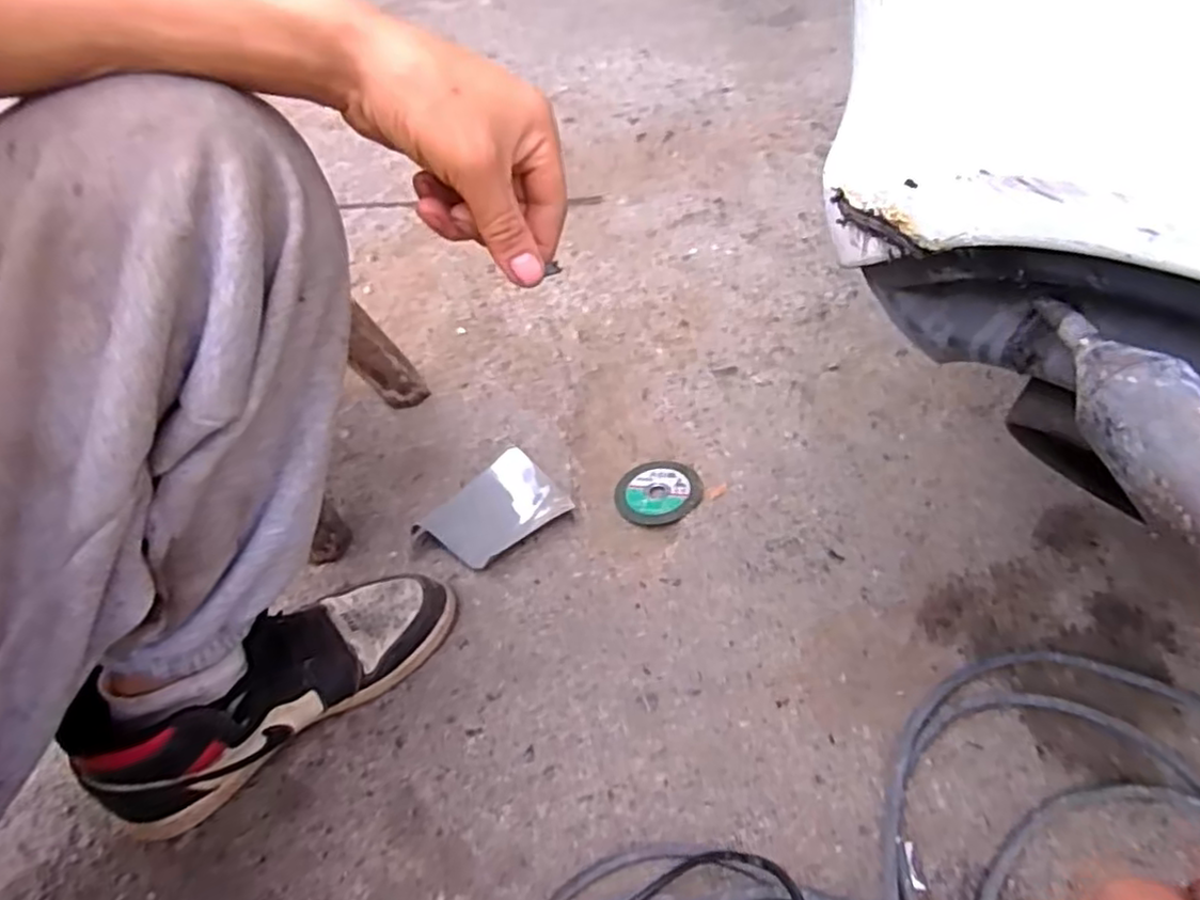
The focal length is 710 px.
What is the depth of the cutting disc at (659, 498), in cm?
71.1
